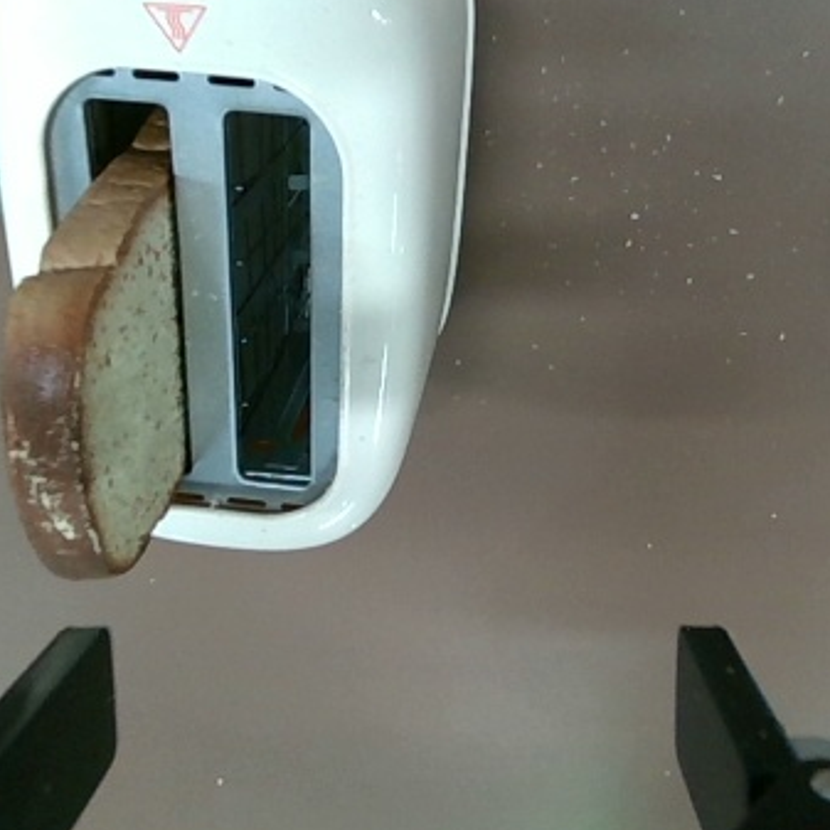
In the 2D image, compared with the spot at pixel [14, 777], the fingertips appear higher.
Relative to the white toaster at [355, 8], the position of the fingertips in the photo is lower.
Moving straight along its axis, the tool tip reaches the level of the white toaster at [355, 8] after 102 millimetres.
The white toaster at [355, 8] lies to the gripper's left.
